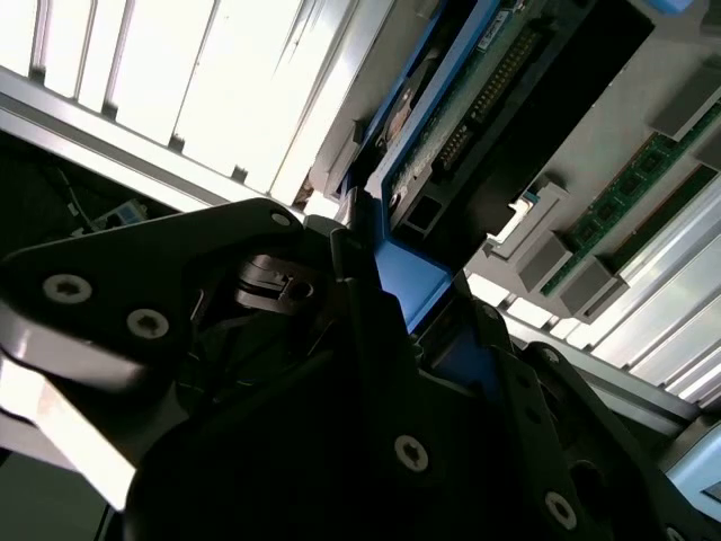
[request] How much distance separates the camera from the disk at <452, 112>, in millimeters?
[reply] 121mm
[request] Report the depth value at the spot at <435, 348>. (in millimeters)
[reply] 127mm
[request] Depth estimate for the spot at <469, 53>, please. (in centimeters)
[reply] 13cm
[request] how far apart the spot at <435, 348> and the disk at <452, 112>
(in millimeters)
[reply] 66mm
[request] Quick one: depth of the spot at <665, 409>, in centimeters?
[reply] 37cm
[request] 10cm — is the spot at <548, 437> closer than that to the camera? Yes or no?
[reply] Yes
